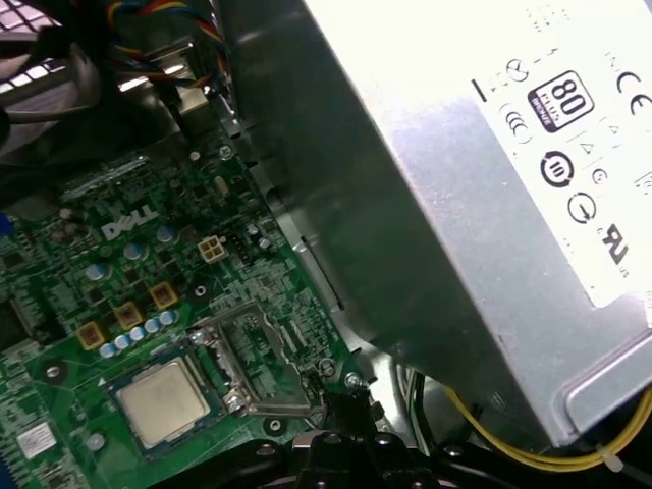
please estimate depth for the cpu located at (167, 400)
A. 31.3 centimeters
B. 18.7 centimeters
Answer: B
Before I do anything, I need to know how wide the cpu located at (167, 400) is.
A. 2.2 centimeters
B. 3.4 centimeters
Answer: B
